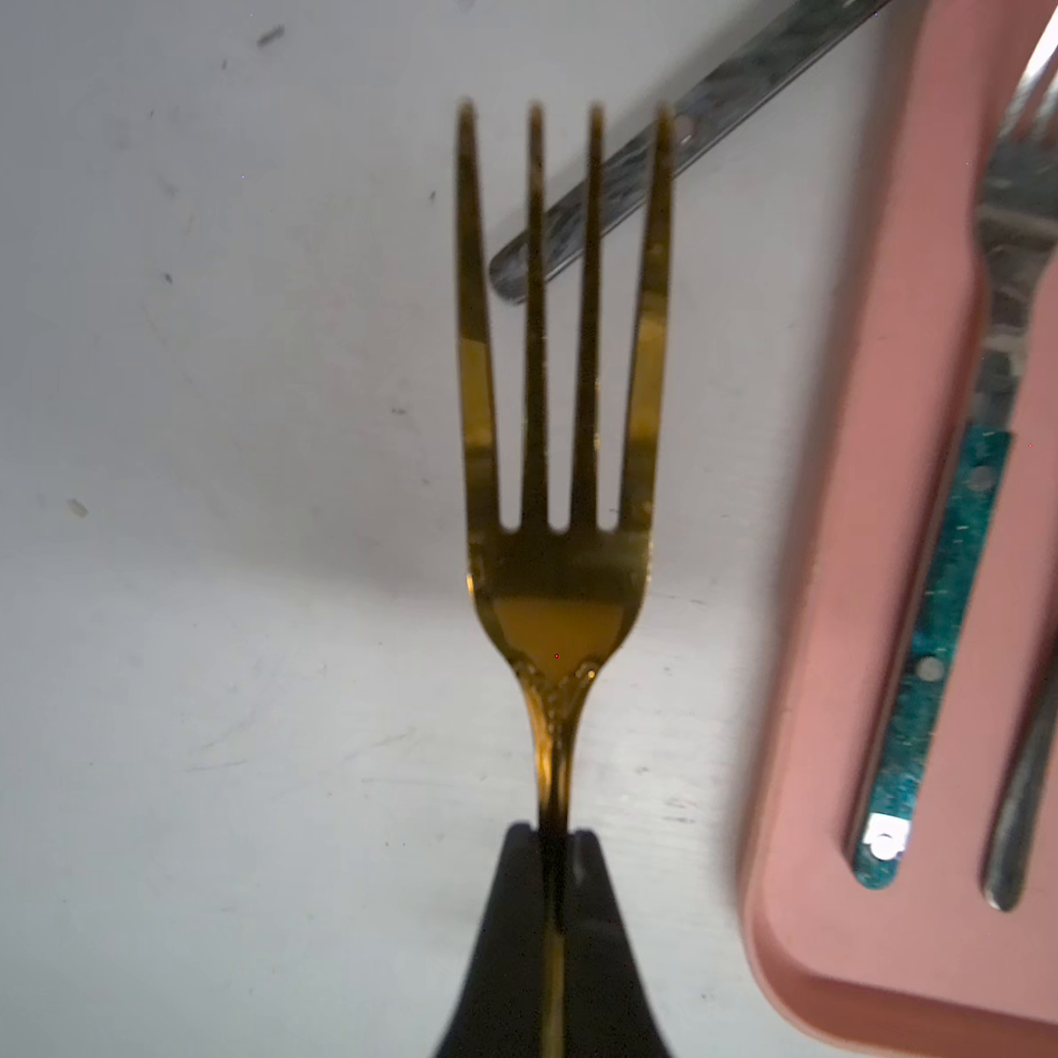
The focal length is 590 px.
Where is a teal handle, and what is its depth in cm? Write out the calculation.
Position in the image: (928, 655)
Endpoints: (864, 885), (995, 430)
Size in the image = √((995 - 864)² + (885 - 430)²) = 473 px
Actual size ≈ 11.5 cm
Depth = focal length × actual size / size in the image = 590 × 11.5 / 473 = 14.3 cm
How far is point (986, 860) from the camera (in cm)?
16.2
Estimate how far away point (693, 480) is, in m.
0.158
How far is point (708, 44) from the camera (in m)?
0.149
